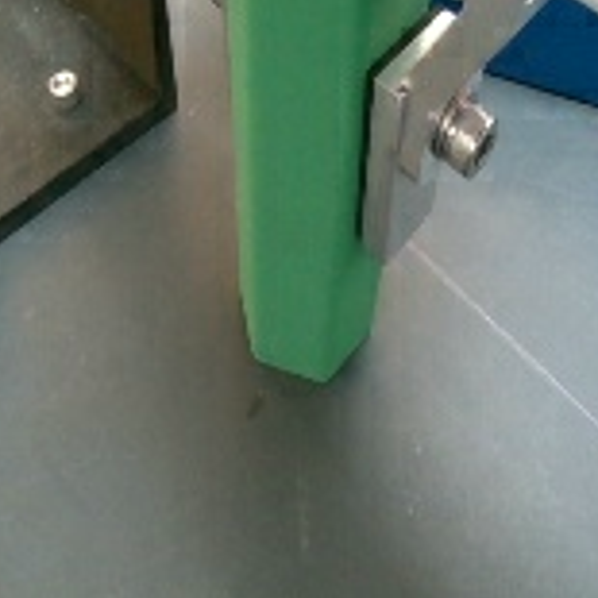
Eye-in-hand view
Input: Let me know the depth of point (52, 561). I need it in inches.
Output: 5.7 inches.
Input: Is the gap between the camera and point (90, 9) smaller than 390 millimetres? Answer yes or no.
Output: Yes.
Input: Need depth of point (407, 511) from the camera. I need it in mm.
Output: 153 millimetres.
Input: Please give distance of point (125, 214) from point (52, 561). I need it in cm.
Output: 8.4 centimetres.
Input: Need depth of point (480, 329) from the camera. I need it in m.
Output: 0.179 metres.
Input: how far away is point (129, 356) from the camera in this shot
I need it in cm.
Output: 17.0 centimetres.
